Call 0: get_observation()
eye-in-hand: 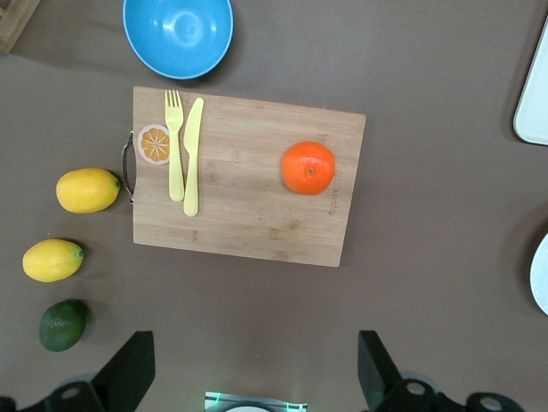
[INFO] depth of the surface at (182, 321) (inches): 23.6
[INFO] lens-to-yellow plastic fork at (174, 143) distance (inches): 19.6
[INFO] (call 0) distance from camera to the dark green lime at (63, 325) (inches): 21.4
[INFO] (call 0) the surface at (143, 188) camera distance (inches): 20.6
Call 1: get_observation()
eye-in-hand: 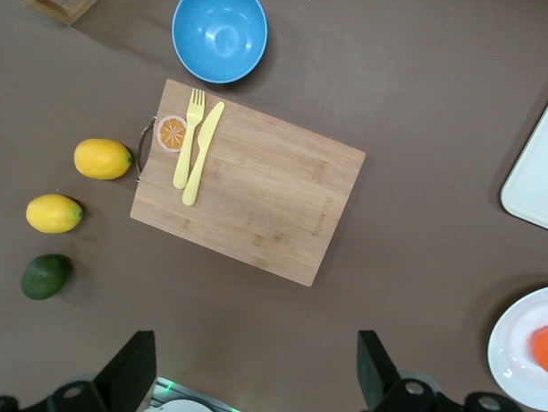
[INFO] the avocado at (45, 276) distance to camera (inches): 22.8
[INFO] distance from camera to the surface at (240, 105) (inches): 21.5
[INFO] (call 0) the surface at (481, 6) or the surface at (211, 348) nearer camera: surface at (481, 6)
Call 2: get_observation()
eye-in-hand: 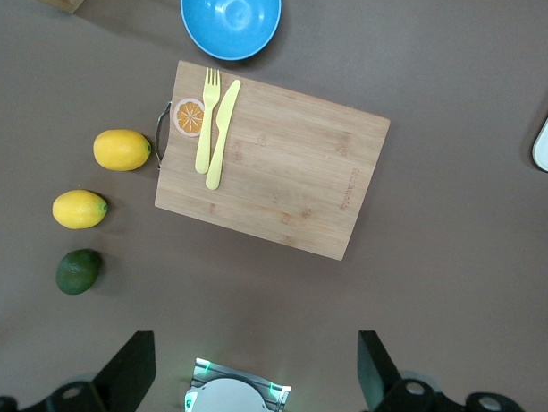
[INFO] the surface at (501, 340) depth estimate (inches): 23.7
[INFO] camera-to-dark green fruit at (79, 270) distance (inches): 23.1
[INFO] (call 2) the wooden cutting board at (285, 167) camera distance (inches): 21.5
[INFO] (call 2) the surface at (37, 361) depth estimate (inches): 28.3
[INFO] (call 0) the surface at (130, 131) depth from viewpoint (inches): 20.1
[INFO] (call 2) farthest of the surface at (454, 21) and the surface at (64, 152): surface at (64, 152)
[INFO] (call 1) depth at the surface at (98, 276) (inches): 24.8
